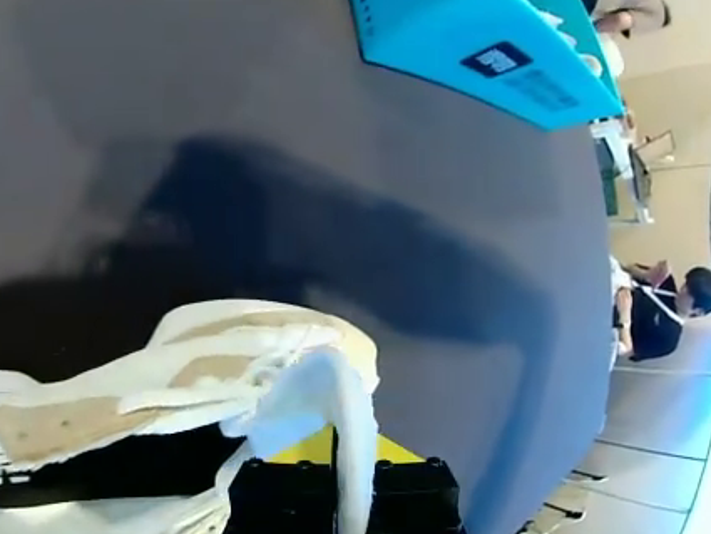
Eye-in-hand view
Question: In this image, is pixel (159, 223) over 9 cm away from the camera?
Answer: yes

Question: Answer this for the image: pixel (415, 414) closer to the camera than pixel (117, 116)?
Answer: no

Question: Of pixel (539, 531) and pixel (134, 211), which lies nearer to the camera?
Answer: pixel (134, 211)

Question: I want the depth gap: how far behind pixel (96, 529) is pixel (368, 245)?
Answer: 15.6 cm

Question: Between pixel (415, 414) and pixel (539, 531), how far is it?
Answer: 180.8 cm

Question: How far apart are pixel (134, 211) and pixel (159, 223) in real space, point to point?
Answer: 1.7 cm

